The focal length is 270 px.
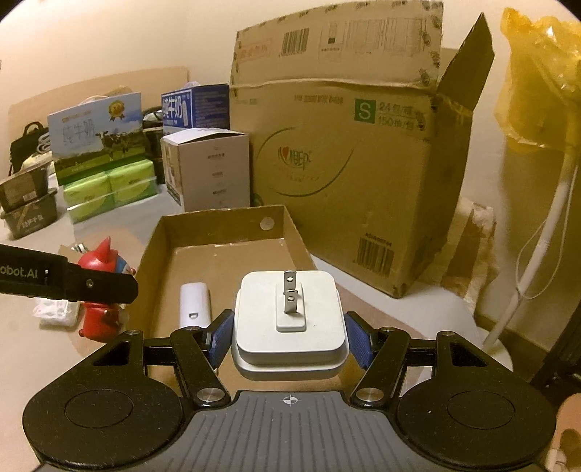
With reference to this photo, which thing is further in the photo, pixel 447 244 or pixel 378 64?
pixel 447 244

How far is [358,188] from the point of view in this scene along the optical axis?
13.19 inches

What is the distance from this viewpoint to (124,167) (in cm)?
60.5

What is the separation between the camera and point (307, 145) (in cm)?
36.8

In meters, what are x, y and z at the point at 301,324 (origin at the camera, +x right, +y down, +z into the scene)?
(0.005, 0.031, 0.114)

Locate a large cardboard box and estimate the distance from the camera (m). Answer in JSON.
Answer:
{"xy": [348, 159], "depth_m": 0.329}

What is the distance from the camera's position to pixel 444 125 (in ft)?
0.844

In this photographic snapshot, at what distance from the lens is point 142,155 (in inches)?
25.59

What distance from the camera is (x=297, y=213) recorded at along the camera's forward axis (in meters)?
0.439

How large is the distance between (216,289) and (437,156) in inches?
13.20

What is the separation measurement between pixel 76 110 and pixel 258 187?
1.767 ft

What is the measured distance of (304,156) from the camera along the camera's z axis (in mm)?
381

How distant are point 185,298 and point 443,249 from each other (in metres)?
0.458

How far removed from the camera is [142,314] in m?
0.278

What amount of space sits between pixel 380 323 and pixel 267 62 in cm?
42.8

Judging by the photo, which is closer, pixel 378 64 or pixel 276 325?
pixel 276 325

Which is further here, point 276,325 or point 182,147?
point 182,147

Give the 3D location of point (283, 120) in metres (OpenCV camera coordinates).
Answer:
(-0.010, -0.201, 0.384)

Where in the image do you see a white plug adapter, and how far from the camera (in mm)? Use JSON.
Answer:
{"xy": [288, 326], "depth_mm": 113}
